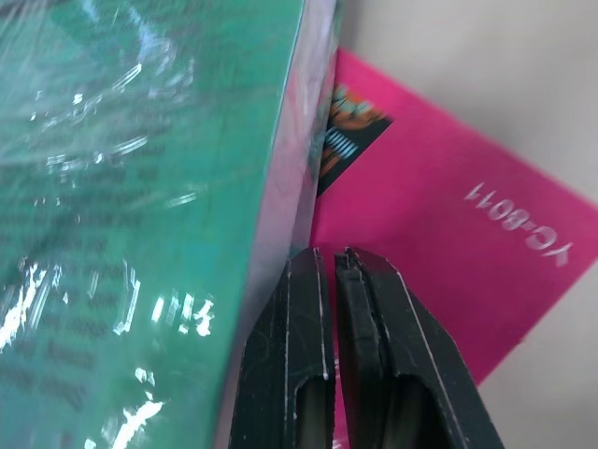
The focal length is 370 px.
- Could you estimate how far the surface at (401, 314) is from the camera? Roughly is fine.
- around 67 mm
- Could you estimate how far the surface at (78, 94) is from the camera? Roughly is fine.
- around 122 mm
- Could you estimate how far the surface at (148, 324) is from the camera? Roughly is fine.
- around 82 mm
